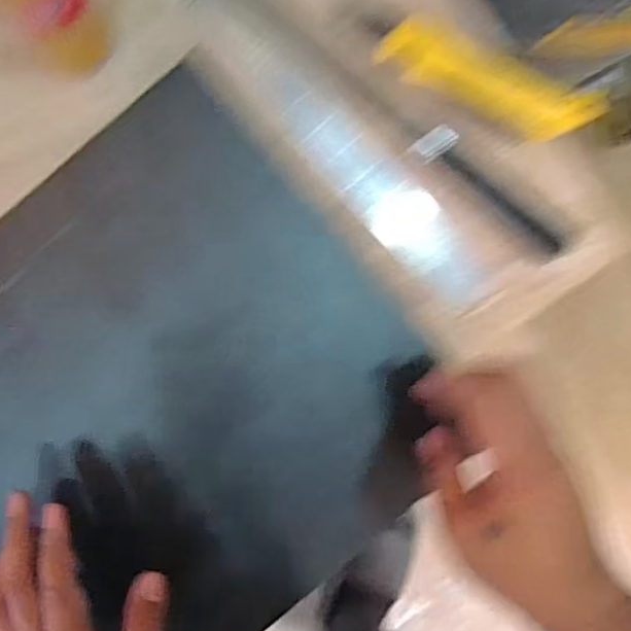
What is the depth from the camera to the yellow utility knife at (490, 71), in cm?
40.8
